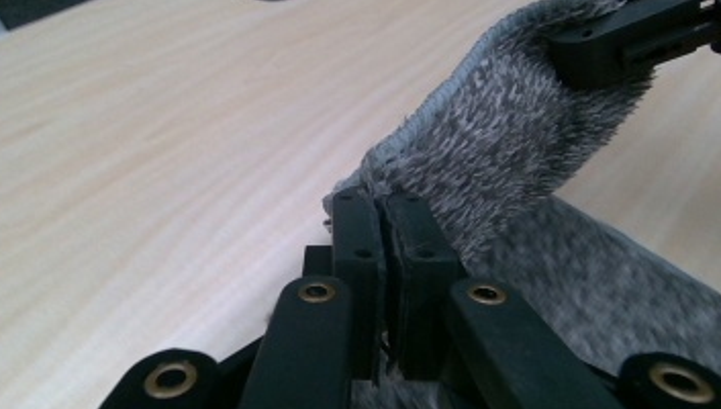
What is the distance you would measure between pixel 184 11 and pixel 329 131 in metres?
0.18

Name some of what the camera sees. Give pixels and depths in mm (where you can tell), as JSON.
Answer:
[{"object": "grey towel", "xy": [505, 152]}, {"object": "counter", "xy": [111, 142], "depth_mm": 250}]

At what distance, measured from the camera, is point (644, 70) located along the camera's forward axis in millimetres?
144

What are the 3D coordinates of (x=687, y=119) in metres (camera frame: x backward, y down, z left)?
(-0.288, -0.053, -0.205)

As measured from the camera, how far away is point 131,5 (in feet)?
1.12

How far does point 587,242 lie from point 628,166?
7.1 cm

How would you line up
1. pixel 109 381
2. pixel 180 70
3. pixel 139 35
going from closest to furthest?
pixel 109 381 → pixel 180 70 → pixel 139 35

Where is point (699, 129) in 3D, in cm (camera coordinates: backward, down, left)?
(-28.2, -4.6, -20.9)

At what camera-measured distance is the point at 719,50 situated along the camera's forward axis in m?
0.12

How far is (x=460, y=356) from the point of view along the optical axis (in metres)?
0.07

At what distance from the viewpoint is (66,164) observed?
0.24 metres

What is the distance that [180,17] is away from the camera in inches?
13.04

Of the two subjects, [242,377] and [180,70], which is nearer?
[242,377]

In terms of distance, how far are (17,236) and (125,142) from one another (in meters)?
0.07

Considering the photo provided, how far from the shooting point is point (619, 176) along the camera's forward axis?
254 mm

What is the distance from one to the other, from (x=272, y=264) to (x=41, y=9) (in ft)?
5.83

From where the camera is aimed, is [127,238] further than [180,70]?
No

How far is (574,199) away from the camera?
24.3 centimetres
